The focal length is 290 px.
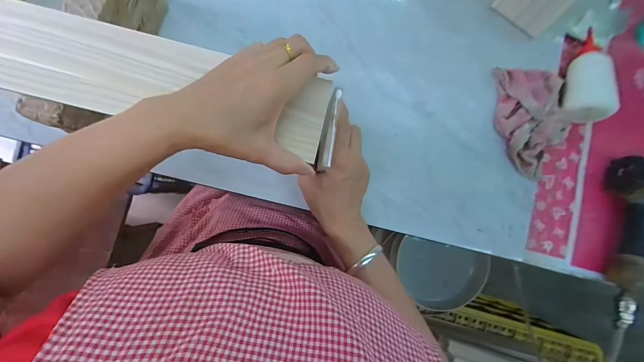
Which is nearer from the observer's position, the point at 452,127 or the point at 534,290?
the point at 452,127

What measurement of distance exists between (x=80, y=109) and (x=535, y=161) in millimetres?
588

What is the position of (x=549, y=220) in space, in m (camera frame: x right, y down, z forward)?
(0.357, 0.062, 0.451)

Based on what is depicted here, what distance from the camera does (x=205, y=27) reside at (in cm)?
41.2

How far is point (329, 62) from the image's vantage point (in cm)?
26.9

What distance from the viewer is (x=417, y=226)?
41.6 cm

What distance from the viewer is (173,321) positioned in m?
0.164

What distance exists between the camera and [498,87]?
43.8 centimetres

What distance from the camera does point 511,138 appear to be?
429 millimetres

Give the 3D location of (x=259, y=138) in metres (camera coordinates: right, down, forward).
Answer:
(-0.055, -0.037, 0.251)

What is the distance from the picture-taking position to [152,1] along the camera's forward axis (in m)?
0.358

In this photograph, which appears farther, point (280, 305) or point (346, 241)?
point (346, 241)

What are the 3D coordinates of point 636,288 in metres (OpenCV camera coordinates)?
(0.493, 0.169, 0.449)

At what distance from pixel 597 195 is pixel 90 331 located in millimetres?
678

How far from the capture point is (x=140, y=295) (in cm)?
17.6

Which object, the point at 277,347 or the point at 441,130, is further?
the point at 441,130

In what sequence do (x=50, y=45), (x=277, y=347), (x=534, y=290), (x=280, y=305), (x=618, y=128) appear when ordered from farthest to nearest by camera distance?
(x=534, y=290), (x=618, y=128), (x=50, y=45), (x=280, y=305), (x=277, y=347)

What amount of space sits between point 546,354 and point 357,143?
3.303 ft

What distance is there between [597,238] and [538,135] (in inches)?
8.88

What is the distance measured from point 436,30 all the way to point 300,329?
44.4cm

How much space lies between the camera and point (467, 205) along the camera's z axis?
429 millimetres

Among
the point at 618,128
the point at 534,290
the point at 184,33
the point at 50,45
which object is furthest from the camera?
the point at 534,290

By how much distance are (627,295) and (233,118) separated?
0.596 meters
